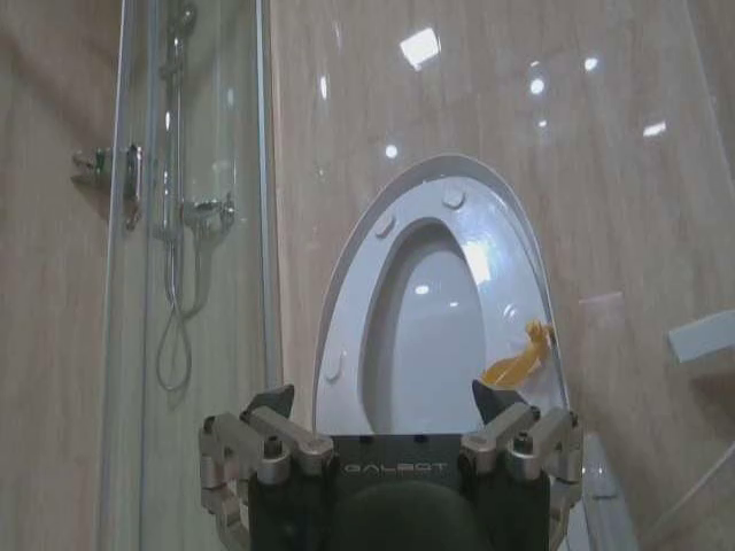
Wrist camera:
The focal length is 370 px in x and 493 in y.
pixel (278, 111)/pixel (513, 239) closer to camera	pixel (513, 239)
greater camera distance (pixel (649, 338), pixel (494, 273))	pixel (649, 338)
spatial distance pixel (513, 239) to pixel (596, 138)	363 millimetres
pixel (442, 79) camera distance	944 millimetres
